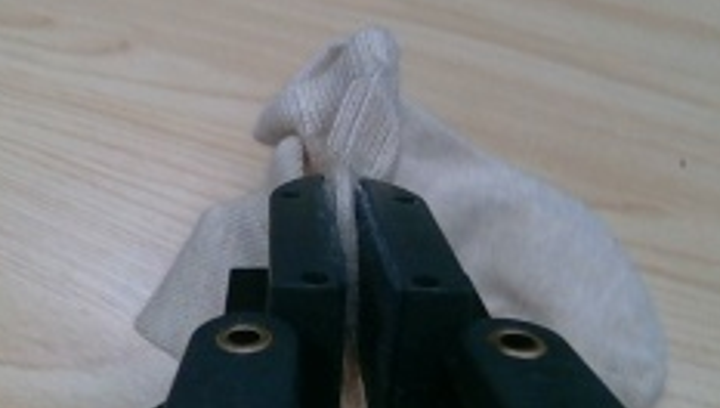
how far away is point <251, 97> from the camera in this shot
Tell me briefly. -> 21.7 centimeters.
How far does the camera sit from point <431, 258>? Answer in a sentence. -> The camera is 8.4 centimeters from point <431, 258>.
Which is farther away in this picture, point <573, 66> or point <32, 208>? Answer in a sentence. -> My answer is point <573, 66>.
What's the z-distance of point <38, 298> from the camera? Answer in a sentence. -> It's 16.3 centimeters away.
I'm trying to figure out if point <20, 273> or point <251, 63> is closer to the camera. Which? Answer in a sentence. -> The closer one is point <20, 273>.
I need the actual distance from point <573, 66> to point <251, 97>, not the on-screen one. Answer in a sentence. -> That's roughly 11.3 centimeters.
